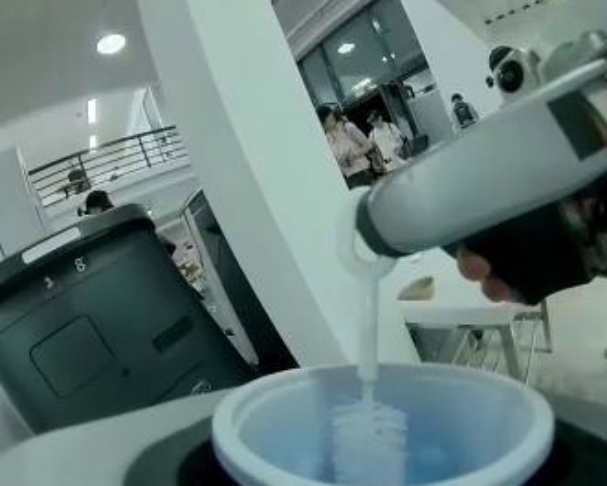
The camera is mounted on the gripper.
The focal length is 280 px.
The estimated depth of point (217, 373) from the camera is 29 inches.
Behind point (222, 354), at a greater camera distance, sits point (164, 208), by 171 inches.
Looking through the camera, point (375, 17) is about 168 inches away.
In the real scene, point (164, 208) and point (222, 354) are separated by 197 inches, point to point.
